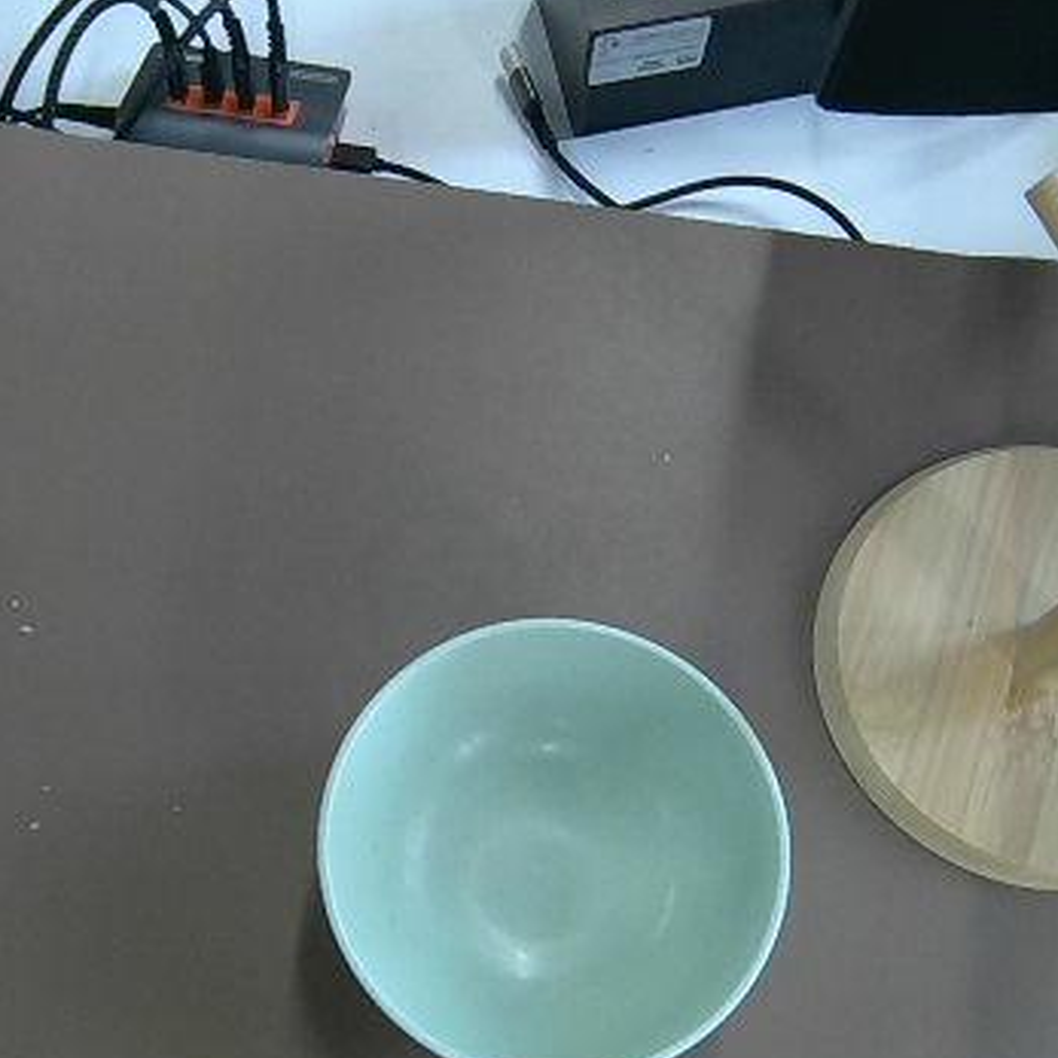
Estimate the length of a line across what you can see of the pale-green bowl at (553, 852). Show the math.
Actual size: about 13.4 cm
Edges: (318, 855), (791, 855)
Size in pixels = 791 - 318 = 473 px
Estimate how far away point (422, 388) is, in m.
0.499
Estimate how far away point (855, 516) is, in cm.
48.5
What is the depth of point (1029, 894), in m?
0.454
